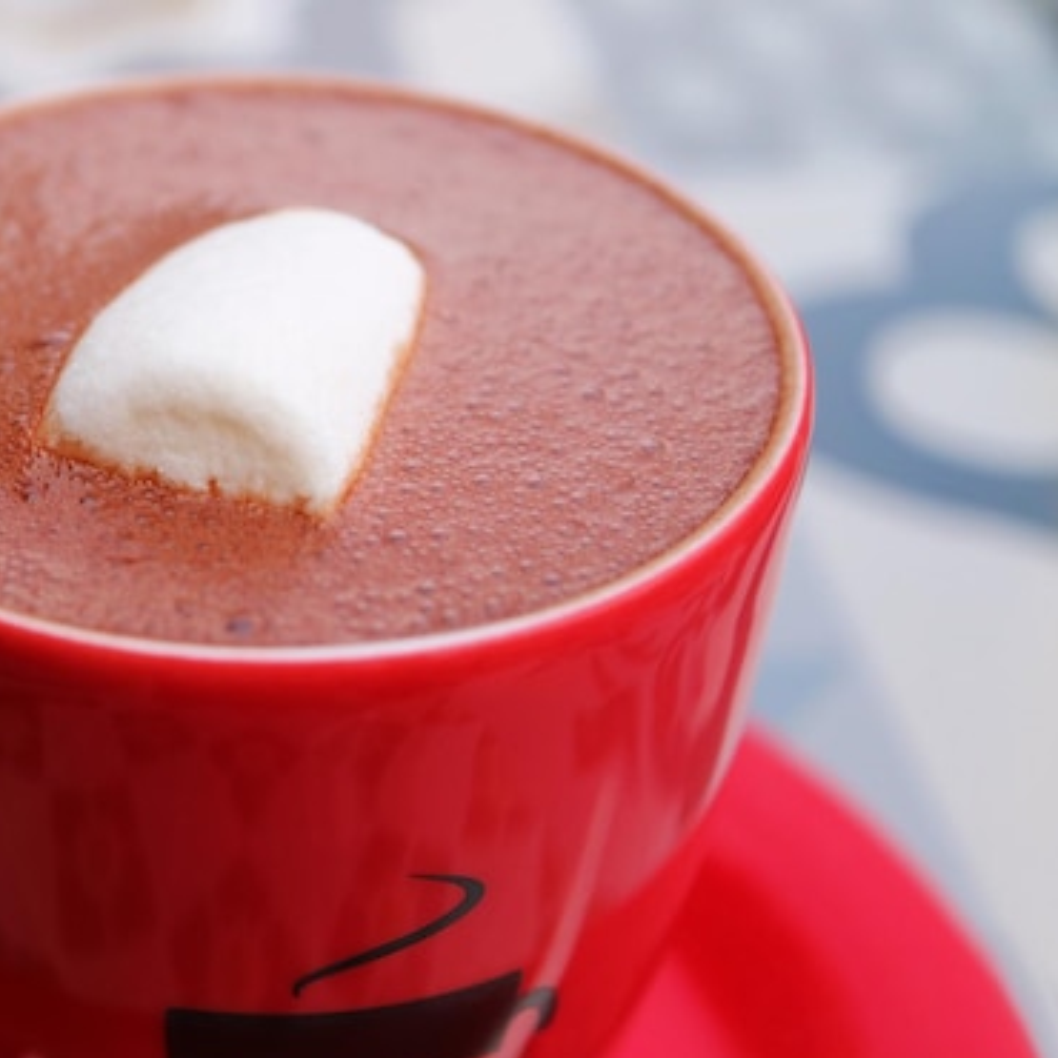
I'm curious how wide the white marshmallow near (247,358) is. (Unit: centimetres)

2.2 centimetres

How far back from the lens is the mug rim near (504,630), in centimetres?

18.0 centimetres

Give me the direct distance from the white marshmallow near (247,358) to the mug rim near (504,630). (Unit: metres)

0.031 metres

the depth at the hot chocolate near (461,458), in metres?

0.200 metres

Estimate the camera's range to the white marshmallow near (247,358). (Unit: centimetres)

19.8 centimetres

